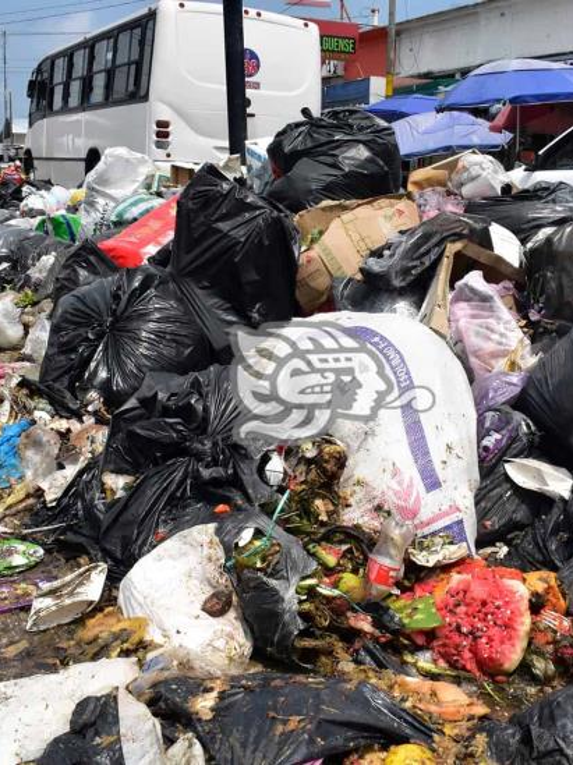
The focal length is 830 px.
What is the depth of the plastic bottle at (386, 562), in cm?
238.5
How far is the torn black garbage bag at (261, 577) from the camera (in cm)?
215.0
